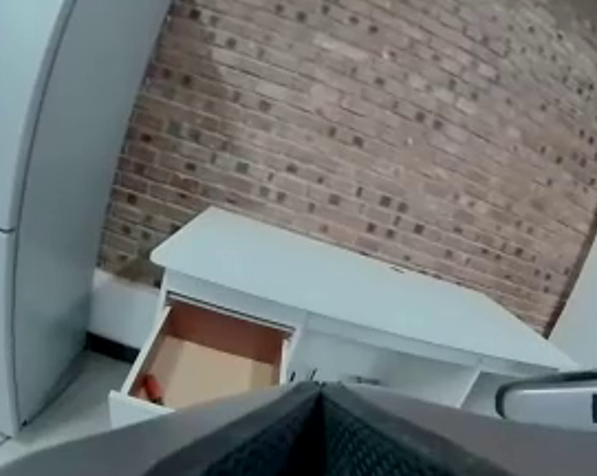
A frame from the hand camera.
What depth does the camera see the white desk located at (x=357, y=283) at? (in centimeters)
94.5 cm

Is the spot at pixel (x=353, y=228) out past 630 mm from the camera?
Yes

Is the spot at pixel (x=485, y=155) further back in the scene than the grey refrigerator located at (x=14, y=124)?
Yes

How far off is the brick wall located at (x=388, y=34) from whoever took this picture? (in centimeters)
109.0 cm

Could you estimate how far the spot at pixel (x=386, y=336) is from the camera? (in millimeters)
717 mm

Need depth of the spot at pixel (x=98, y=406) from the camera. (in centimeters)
102.6 cm

